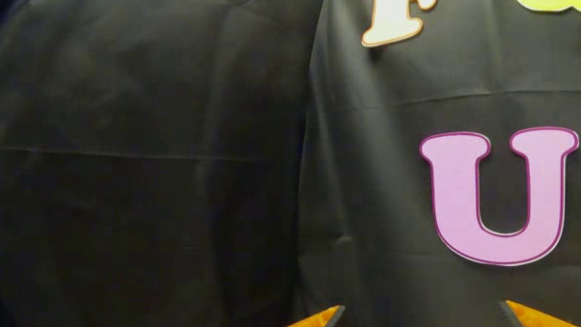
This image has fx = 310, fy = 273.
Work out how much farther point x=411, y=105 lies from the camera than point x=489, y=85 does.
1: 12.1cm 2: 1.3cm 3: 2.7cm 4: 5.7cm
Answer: 1: 12.1cm
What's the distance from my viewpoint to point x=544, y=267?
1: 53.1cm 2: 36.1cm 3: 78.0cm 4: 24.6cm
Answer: 2: 36.1cm
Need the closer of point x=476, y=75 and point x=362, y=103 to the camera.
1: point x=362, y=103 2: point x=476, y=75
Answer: 2: point x=476, y=75
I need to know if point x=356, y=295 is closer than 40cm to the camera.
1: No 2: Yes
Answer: 1: No
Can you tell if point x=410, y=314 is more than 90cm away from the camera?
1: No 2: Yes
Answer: 1: No
